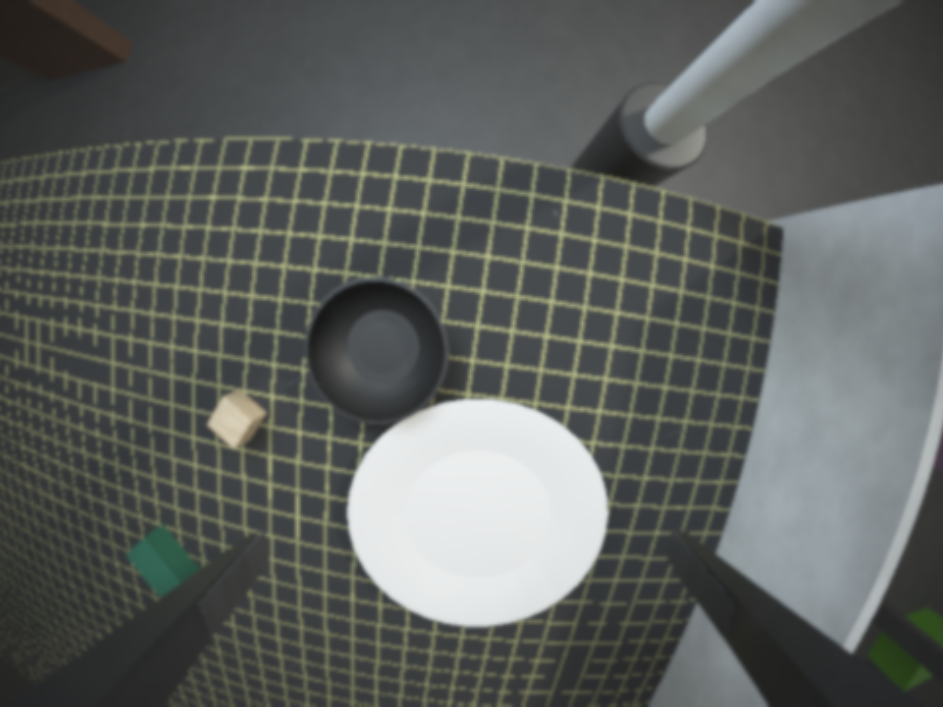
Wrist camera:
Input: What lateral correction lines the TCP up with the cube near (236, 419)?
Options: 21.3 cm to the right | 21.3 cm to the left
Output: 21.3 cm to the left
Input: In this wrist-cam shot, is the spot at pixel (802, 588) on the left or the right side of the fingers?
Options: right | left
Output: right
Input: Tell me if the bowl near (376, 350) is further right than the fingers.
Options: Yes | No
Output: No
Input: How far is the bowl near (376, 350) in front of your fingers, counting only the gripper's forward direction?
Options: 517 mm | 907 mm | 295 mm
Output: 295 mm
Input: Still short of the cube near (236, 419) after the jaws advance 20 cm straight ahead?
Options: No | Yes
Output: Yes
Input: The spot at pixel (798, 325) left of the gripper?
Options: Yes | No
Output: No
